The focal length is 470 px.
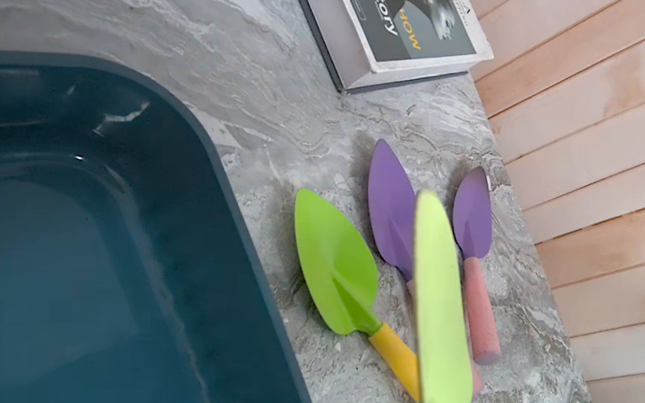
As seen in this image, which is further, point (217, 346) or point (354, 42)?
point (354, 42)

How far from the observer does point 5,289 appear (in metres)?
0.232

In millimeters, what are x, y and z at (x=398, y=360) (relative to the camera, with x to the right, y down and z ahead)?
(58, 109, 347)

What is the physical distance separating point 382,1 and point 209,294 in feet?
0.984

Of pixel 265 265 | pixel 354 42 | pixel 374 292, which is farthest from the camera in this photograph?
pixel 354 42

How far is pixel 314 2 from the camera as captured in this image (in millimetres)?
415

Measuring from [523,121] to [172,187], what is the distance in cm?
52.7

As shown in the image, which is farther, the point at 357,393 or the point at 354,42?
the point at 354,42

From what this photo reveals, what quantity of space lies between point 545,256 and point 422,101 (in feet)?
1.009

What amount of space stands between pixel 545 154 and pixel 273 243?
453 millimetres

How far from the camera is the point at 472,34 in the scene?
545 millimetres

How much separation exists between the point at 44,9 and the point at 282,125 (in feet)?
0.484

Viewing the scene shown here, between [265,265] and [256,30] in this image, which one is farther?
[256,30]

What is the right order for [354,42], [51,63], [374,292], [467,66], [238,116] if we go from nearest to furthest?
[51,63], [238,116], [374,292], [354,42], [467,66]

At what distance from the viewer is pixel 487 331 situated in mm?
402

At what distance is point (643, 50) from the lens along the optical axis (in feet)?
1.676

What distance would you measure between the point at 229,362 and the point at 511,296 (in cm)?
37.0

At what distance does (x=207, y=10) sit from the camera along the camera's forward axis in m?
0.352

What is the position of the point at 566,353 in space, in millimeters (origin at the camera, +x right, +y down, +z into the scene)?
(313, 184, 561)

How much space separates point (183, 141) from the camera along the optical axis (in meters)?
0.239

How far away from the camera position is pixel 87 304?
247mm

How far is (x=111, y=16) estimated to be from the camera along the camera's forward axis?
1.001ft

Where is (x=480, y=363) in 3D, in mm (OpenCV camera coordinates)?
(140, 133, 400)
